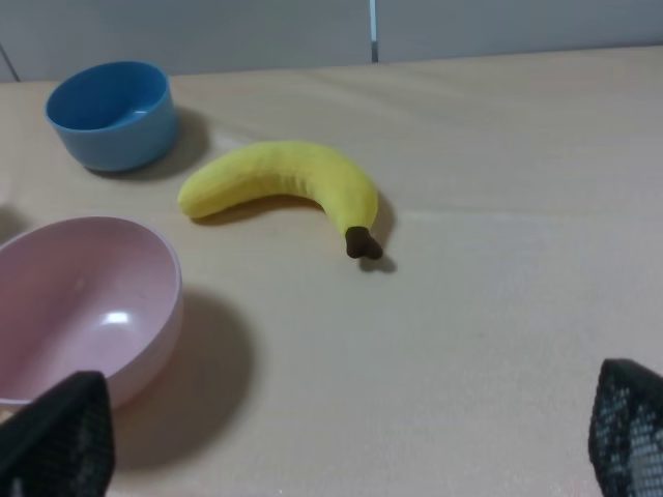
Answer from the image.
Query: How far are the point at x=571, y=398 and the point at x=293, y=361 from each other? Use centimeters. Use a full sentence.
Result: The distance from the point at x=571, y=398 to the point at x=293, y=361 is 18.2cm.
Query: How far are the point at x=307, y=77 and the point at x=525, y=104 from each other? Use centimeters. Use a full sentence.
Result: The distance from the point at x=307, y=77 to the point at x=525, y=104 is 22.4cm.
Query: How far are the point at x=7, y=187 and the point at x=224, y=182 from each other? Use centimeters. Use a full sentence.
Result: The distance from the point at x=7, y=187 to the point at x=224, y=182 is 22.2cm.
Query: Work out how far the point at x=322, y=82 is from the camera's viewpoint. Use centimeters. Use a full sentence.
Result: From the lens, the point at x=322, y=82 is about 65.7cm away.
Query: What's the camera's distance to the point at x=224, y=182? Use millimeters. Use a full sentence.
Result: The point at x=224, y=182 lies at roughly 517mm from the camera.
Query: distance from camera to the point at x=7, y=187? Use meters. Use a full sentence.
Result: The distance from the camera to the point at x=7, y=187 is 0.587m.
